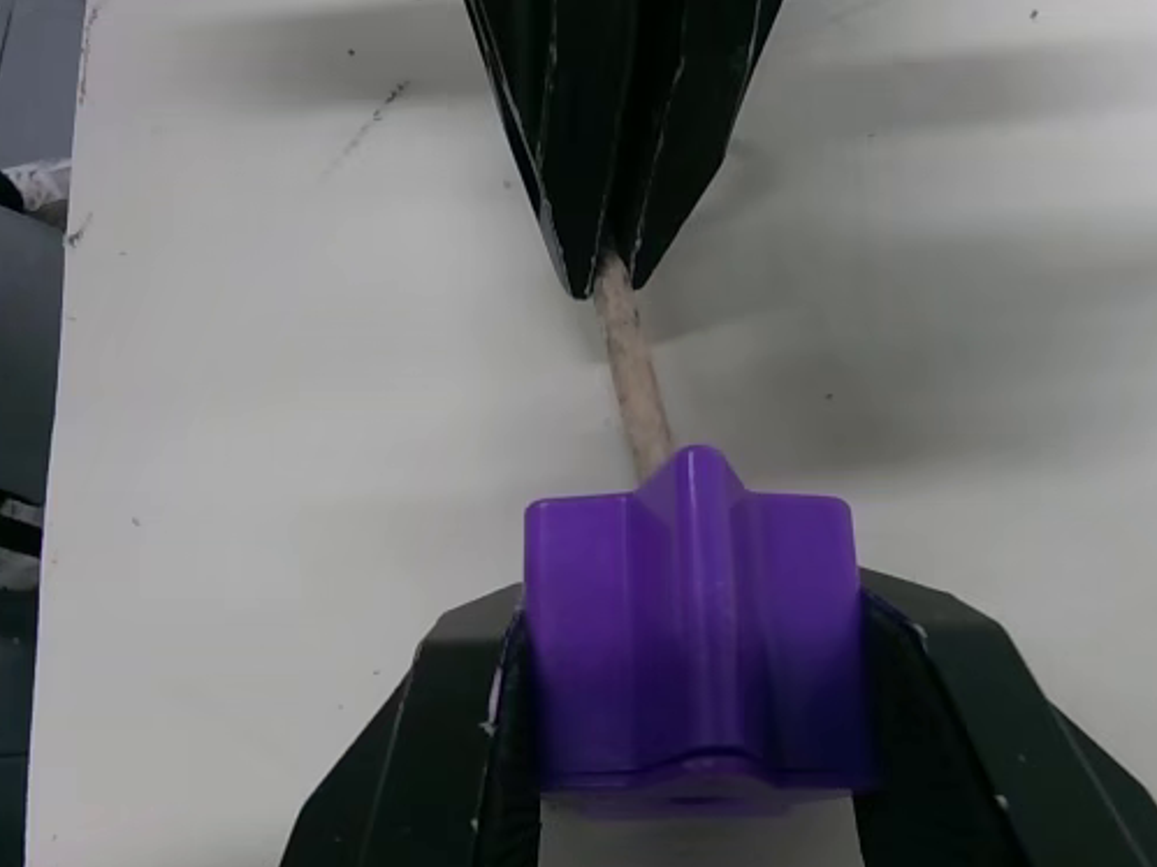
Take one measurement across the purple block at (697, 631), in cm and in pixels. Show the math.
Physical size ~ 3.0 cm
Edges: (531, 644), (861, 619)
Apparent size = sqrt((861 - 531)**2 + (644 - 619)**2) = 331 px
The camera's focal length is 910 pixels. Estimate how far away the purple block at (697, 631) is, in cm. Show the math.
Depth = focal length * physical size / apparent size = 910 * 3.0 / 331 = 8.2 cm
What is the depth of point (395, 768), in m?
0.066
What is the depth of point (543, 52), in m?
0.087
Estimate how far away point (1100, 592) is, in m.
0.109
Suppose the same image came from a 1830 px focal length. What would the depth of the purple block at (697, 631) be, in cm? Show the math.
Depth = focal length * physical size / apparent size = 1830 * 3.0 / 331 = 16.6 cm
